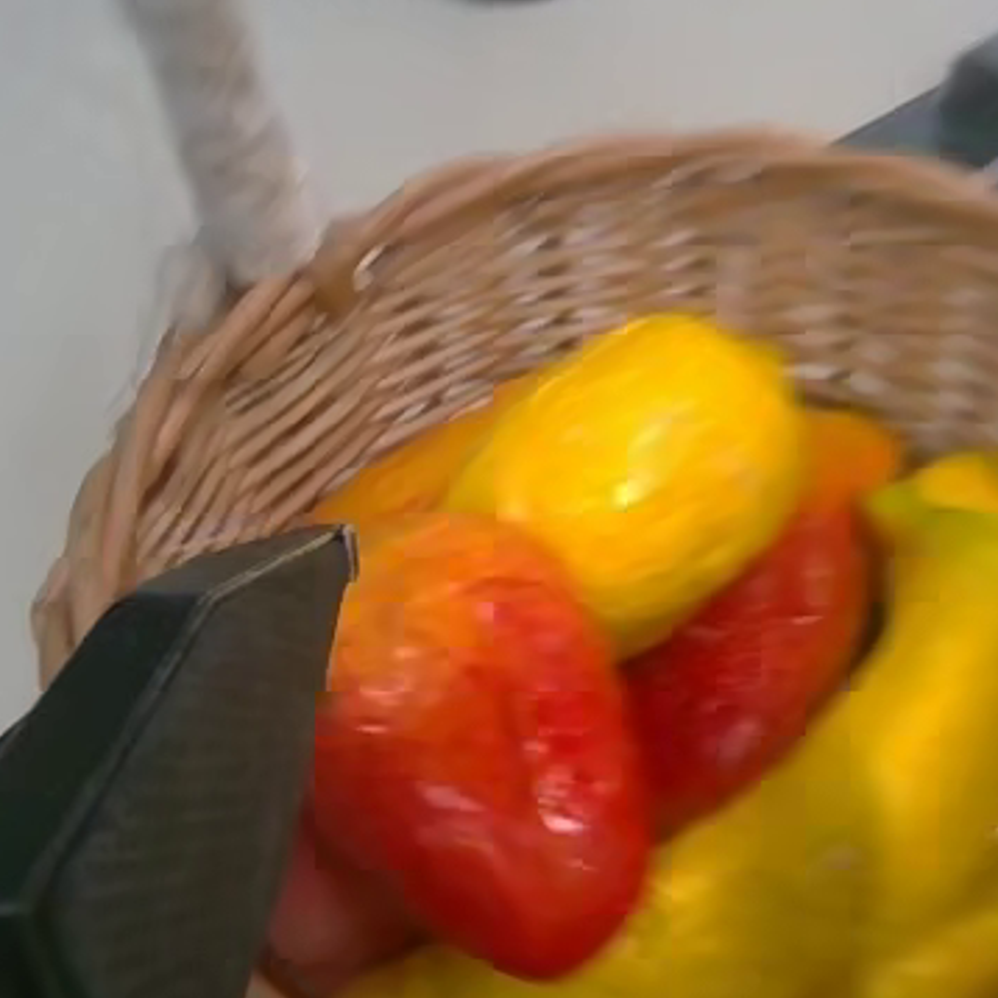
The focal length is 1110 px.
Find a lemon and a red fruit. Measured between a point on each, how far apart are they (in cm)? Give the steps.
Lemon: pixel (631, 455), depth ≈ 18.6 cm
Red fruit: pixel (480, 751), depth ≈ 15.0 cm
Difference across the image ≈ 4.5 cm
Depth difference = 18.6 - 15.0 = 3.6 cm
Total distance = √(difference across the image² + depth difference²) = √(4.5² + 3.6²) = 5.8 cm
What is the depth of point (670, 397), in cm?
19.2
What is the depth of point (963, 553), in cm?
19.3
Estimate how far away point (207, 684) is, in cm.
7.2
